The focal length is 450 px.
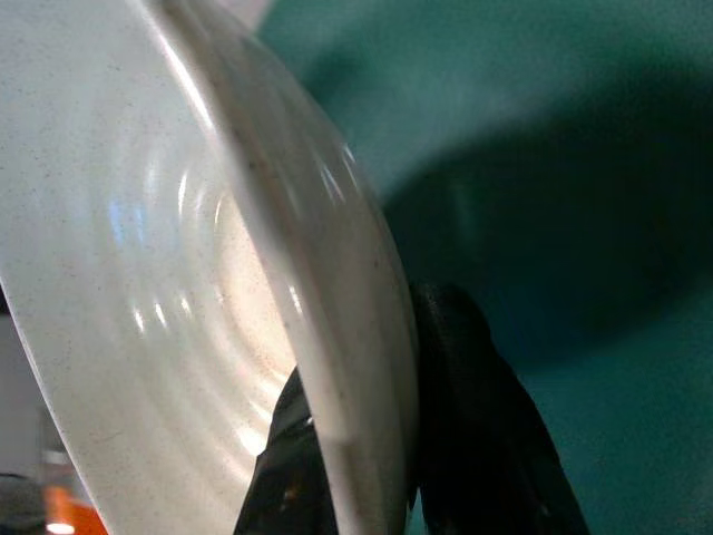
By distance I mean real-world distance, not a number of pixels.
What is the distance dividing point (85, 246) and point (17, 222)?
0.072 ft

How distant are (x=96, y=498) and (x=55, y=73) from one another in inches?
5.16

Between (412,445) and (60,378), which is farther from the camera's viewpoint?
(60,378)

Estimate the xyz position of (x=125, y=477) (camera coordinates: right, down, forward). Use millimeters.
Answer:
(-76, 72, 150)

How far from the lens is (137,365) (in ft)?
0.541

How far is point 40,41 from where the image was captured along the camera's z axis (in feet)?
0.381

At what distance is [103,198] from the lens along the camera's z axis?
0.503 ft

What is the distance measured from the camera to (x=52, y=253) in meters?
0.156

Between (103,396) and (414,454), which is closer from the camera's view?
(414,454)

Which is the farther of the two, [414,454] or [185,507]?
[185,507]

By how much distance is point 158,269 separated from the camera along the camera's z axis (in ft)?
0.537

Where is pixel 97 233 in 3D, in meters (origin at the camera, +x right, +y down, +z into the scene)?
(-0.091, -0.010, 0.159)

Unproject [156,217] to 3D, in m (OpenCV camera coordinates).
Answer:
(-0.068, -0.016, 0.156)

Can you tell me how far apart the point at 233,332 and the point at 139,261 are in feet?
0.143

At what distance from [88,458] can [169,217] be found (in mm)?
85

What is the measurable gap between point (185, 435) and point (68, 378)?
0.147ft

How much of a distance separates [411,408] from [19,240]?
154mm

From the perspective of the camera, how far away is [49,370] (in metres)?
0.153

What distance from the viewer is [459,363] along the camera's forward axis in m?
0.062

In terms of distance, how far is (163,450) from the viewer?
0.156 m

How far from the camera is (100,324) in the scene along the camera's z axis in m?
0.164
